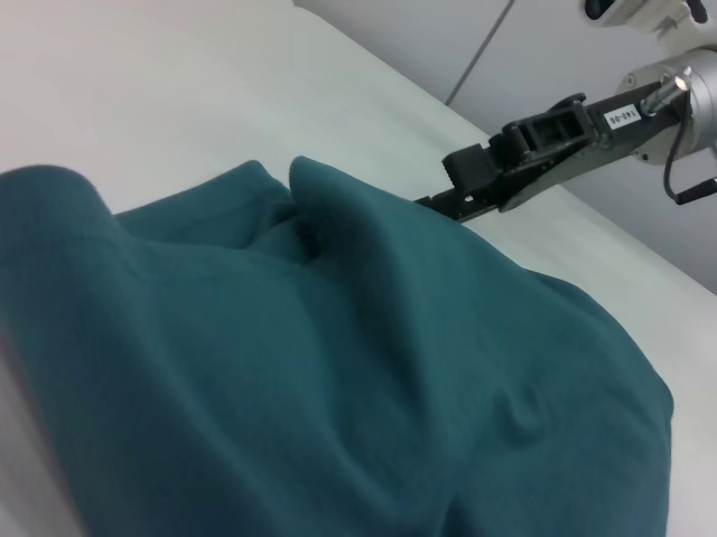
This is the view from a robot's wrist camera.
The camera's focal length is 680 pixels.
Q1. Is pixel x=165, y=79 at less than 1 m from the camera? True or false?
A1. true

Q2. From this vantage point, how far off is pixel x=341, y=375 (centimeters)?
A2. 28.7

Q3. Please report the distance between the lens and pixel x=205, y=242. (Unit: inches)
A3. 12.4

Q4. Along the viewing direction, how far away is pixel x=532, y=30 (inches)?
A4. 28.6

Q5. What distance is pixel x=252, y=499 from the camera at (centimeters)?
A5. 21.9

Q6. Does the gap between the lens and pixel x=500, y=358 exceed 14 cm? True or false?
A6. true

